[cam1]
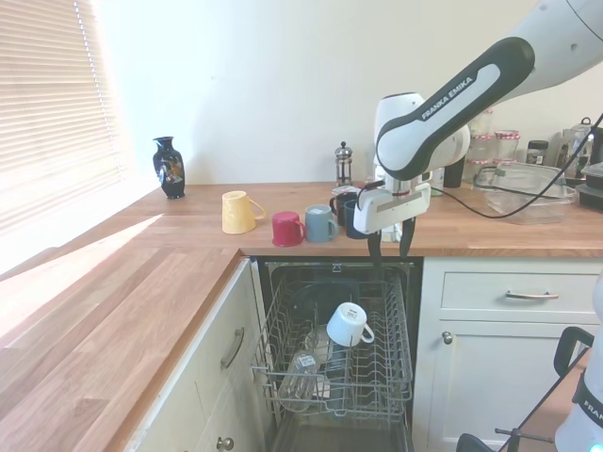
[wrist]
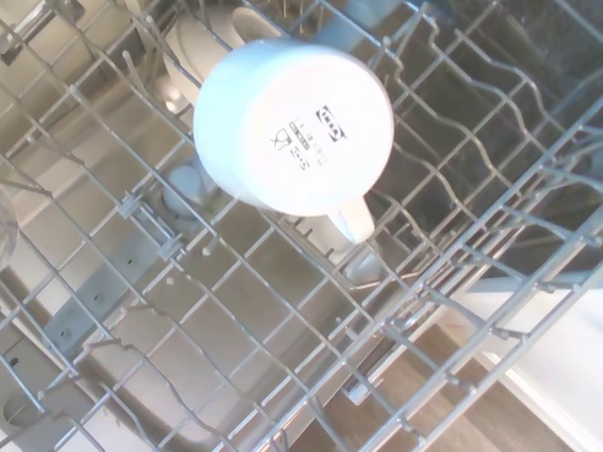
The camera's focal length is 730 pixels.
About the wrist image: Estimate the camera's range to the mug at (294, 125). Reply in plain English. Approximately 37.0 cm.
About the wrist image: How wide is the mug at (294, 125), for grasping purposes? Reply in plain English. About 11.3 cm.
